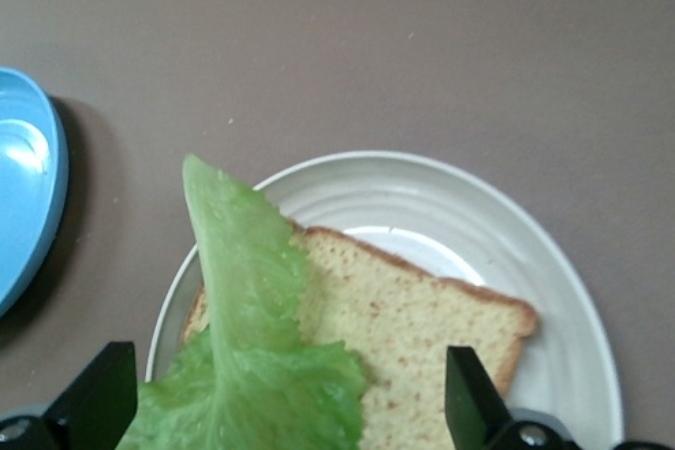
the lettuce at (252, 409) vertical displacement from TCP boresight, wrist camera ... down: 3.5 cm
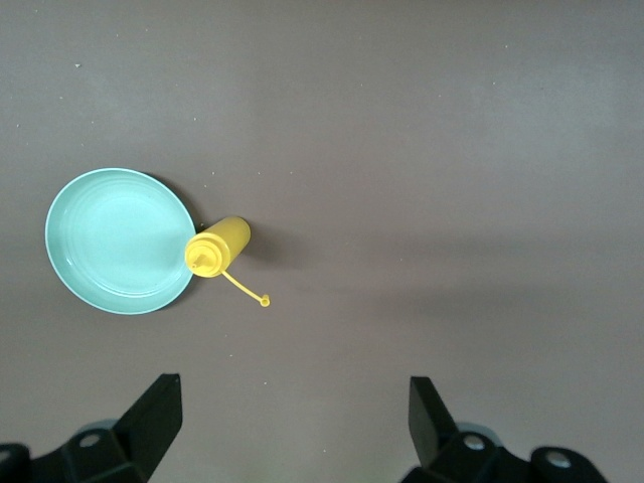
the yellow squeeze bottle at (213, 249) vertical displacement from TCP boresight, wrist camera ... up: 2.8 cm
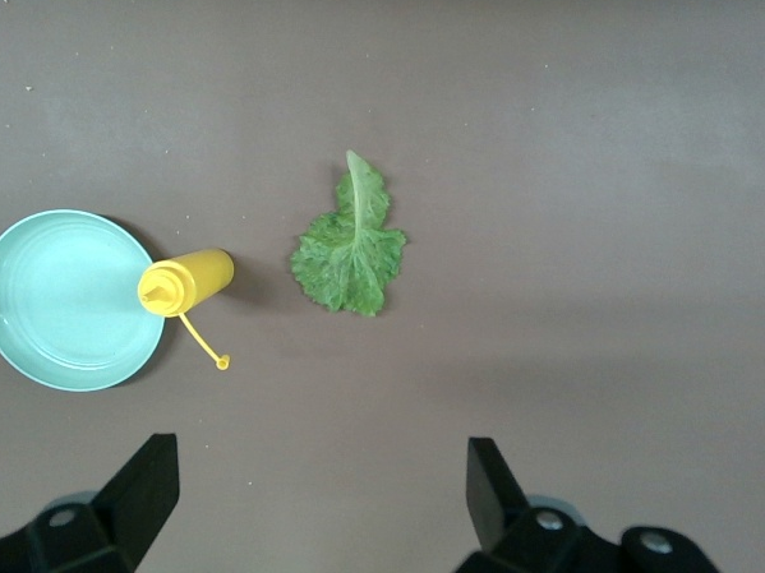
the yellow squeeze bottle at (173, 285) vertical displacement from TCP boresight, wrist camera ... up: 2.0 cm
